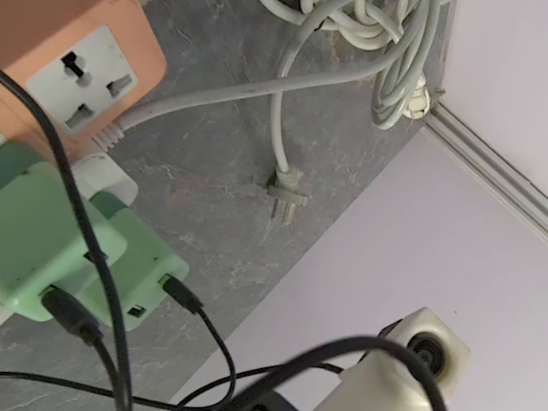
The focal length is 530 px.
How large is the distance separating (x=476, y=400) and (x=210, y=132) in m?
0.50

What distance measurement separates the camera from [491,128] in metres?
0.69

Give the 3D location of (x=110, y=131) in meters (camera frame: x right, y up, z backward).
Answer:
(-0.069, 0.030, -0.287)

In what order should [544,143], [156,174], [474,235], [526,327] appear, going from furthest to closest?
[474,235] → [526,327] → [544,143] → [156,174]

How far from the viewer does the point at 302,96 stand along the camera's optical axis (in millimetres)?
432

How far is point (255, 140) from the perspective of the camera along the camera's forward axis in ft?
1.41

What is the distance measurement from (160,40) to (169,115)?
0.05m

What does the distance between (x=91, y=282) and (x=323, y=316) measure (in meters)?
0.52

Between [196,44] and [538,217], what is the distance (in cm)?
55.4

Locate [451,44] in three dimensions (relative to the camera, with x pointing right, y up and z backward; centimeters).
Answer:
(21.5, 18.3, -64.1)

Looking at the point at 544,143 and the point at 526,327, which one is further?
the point at 526,327

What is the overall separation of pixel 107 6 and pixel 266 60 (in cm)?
15.8

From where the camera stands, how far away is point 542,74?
1.785 ft

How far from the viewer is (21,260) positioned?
8.36 inches

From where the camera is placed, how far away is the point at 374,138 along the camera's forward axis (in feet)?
1.99

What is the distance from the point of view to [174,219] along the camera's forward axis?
16.31 inches

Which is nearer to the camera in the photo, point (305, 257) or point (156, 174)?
point (156, 174)

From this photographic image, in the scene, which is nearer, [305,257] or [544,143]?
[544,143]

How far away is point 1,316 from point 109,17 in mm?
146

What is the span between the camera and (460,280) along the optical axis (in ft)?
2.30

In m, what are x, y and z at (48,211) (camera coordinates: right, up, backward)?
(-0.072, -0.004, -0.218)

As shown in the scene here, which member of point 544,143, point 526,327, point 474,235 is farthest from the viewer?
point 474,235

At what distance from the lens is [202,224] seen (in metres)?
0.45
